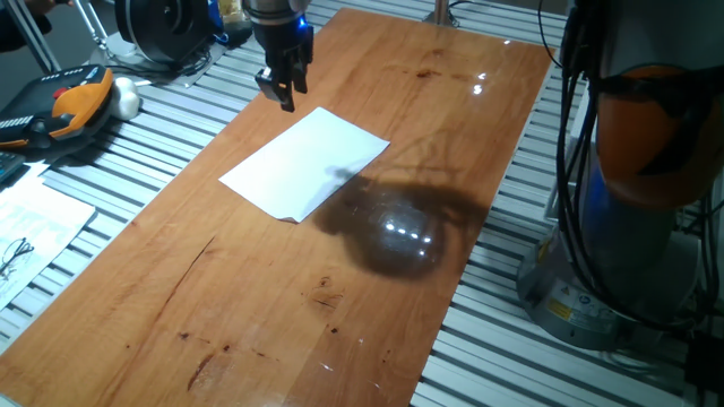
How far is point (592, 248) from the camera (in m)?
0.666
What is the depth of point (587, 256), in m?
0.672
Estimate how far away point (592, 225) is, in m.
0.669
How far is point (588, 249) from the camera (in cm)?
66.9
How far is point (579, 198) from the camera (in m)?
0.689
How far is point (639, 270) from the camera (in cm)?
65.4
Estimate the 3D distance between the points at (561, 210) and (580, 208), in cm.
3.2
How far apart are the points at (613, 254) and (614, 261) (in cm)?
0.9
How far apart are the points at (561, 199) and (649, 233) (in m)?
0.119
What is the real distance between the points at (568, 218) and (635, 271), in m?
0.103
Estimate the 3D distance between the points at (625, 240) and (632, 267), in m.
0.036
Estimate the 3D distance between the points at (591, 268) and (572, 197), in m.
0.097
